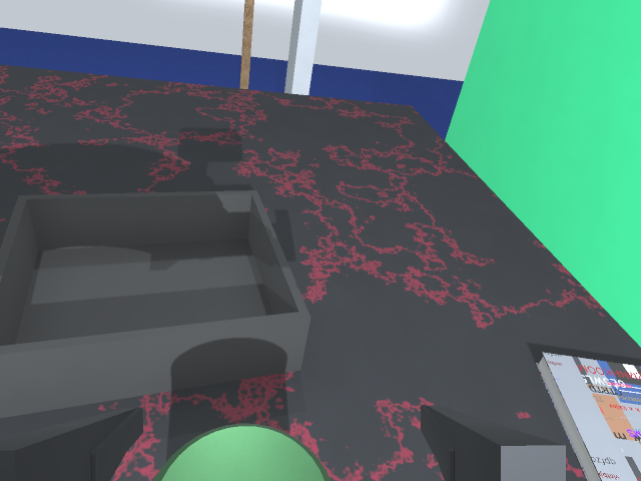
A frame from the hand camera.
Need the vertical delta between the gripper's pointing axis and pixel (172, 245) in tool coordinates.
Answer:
43 mm up.
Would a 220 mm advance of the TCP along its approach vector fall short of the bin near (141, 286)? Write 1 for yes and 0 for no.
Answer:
1
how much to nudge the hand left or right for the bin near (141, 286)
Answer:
About 145 mm to the left, I think.
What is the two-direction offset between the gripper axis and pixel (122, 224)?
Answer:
Slide 175 mm to the left and 63 mm up.
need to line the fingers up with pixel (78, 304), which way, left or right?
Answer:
Left, that's it.
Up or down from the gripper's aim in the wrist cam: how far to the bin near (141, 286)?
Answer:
Roughly 8 mm up.
